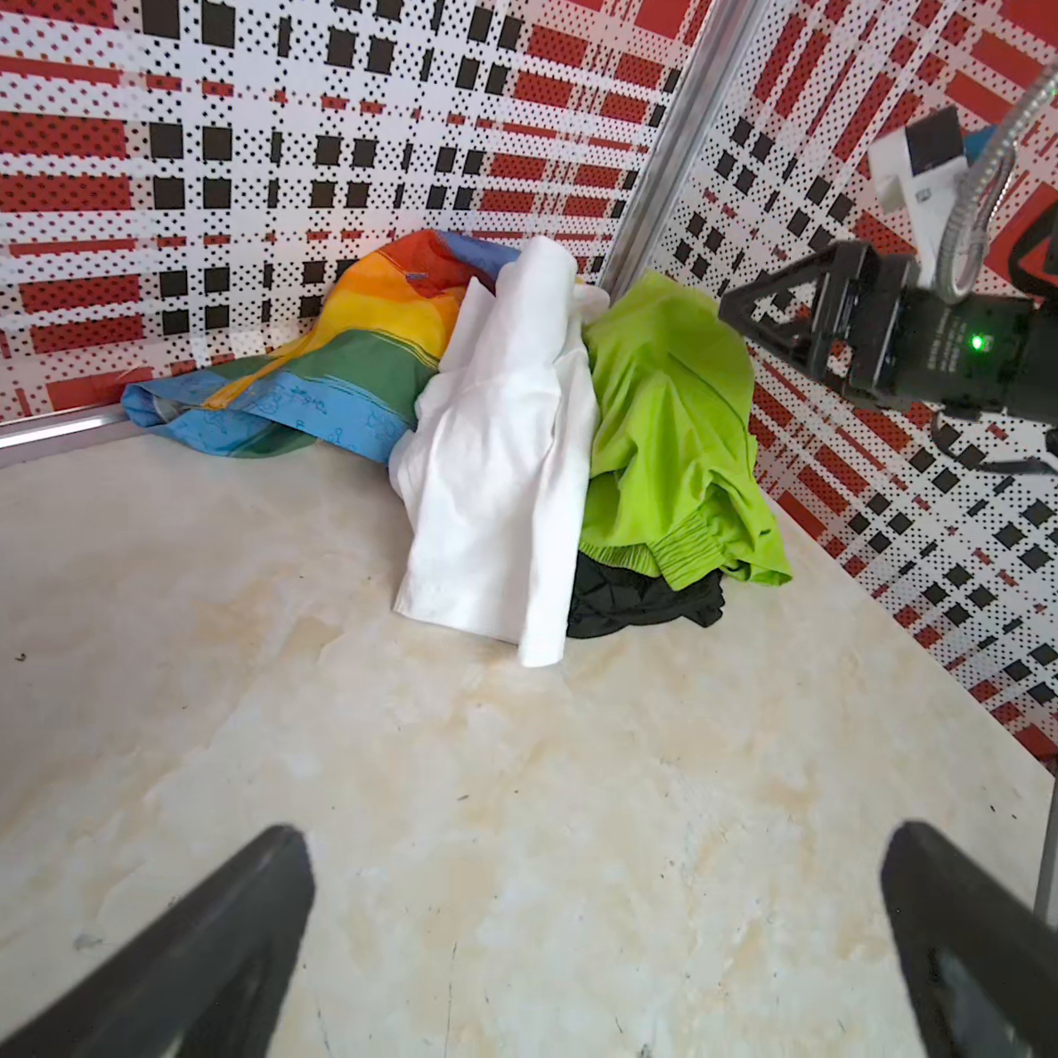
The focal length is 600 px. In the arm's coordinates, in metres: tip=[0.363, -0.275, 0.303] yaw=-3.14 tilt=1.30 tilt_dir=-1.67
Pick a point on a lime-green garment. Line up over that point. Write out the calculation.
Lime-green garment: pixel (676, 507)
Going straight down, the gripper lands: below the image
Error right in the image ≈ 0.122 m
Error up in the image ≈ 0.282 m
Image right, in the arm's axes = (cos(yaw), sin(yaw)) = (cos(-3.14), sin(-3.14)) = (-1.000, -0.002)
Image up, in the arm's axes = (-sin(yaw), cos(yaw)) = (0.002, -1.000)
Move = error right × image right + error up × image up = 0.122 × (-1.000, -0.002) + 0.282 × (0.002, -1.000) = (-0.121, -0.282) m
Goal = tip + move = (0.363, -0.275) + (-0.121, -0.282) = (0.242, -0.557) m
Length of the move = √((-0.121)² + (-0.282)²) = 0.307 m
Already lined up (within 0.02 m)? 0.307 ≥ 0.02, so no
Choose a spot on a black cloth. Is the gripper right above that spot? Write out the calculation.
Black cloth: pixel (616, 599)
Going straight down, the gripper lands: below the image
Error right in the image ≈ 0.117 m
Error up in the image ≈ 0.280 m
Image right, in the arm's axes = (cos(yaw), sin(yaw)) = (cos(-3.14), sin(-3.14)) = (-1.000, -0.002)
Image up, in the arm's axes = (-sin(yaw), cos(yaw)) = (0.002, -1.000)
Move = error right × image right + error up × image up = 0.117 × (-1.000, -0.002) + 0.280 × (0.002, -1.000) = (-0.116, -0.280) m
Goal = tip + move = (0.363, -0.275) + (-0.116, -0.280) = (0.247, -0.555) m
Length of the move = √((-0.116)² + (-0.280)²) = 0.303 m
Lined up (within 0.02 m)? 0.303 ≥ 0.02, so no
